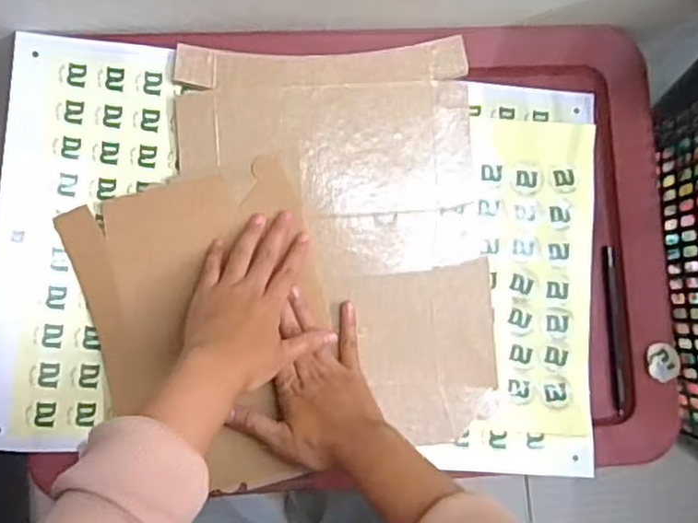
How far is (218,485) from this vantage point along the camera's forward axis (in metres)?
0.518

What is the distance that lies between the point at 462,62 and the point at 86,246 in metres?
0.346

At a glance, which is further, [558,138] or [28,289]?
[558,138]

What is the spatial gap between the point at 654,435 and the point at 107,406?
0.448 m

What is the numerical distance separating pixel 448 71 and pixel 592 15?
5.25 inches

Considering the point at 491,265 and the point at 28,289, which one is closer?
the point at 28,289

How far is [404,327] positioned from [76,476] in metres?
0.290

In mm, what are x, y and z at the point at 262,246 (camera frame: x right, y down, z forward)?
(-69, -12, 533)

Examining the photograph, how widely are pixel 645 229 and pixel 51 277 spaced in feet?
1.623

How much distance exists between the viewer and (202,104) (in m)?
0.556

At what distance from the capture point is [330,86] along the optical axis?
57.1cm

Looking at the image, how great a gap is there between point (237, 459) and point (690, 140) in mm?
454

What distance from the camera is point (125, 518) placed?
341 mm

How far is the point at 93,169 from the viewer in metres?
0.541

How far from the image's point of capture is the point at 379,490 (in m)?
0.445

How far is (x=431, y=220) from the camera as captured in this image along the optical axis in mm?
574

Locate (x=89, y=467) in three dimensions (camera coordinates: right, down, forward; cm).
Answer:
(-14.0, 11.2, 35.8)

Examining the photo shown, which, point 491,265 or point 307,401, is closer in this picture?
point 307,401

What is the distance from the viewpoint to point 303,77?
56.8cm

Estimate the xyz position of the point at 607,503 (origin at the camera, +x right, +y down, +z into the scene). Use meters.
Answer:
(0.426, 0.401, 1.145)

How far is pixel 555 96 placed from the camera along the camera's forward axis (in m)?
0.610
